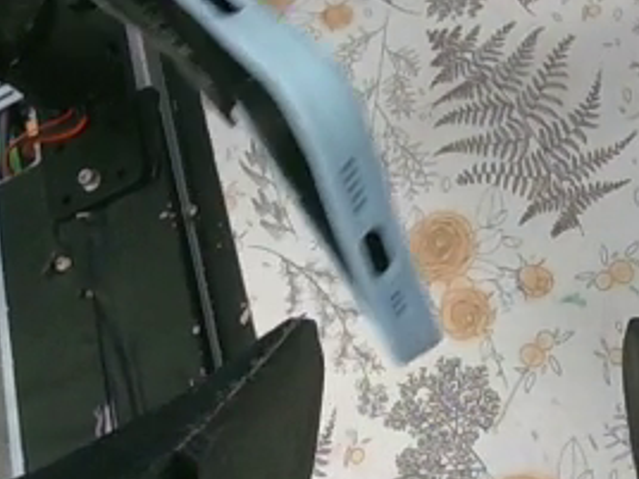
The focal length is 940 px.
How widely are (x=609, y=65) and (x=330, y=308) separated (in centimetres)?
20.1

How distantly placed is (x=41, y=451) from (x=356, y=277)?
424 mm

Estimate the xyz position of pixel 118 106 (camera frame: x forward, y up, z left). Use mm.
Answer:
(624, 85, 126)

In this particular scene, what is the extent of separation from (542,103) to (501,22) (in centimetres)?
6.1

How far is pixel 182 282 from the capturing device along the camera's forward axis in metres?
0.56

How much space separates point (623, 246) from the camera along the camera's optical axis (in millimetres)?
452

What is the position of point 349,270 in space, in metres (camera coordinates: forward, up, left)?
(0.181, -0.006, -0.006)

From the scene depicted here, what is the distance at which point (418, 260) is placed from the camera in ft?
1.64

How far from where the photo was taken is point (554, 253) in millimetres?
467

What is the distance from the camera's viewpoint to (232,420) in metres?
0.10

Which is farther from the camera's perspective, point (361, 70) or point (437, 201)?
point (361, 70)

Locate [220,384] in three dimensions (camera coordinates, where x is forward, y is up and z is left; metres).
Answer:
(0.117, -0.018, 0.012)

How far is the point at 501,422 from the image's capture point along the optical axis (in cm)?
44.9

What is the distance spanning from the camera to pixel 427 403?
0.47 metres

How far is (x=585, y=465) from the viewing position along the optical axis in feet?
1.39

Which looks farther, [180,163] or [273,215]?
[180,163]

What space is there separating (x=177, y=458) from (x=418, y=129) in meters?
0.45

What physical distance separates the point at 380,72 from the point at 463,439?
0.734 feet

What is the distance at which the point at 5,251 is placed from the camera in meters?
0.62

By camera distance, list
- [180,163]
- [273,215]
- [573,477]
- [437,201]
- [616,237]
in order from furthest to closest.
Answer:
[180,163]
[273,215]
[437,201]
[616,237]
[573,477]

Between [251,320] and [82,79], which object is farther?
[82,79]

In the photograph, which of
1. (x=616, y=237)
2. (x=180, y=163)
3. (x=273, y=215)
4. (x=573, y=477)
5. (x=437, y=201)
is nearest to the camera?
(x=573, y=477)

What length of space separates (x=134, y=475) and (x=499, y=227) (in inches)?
16.24
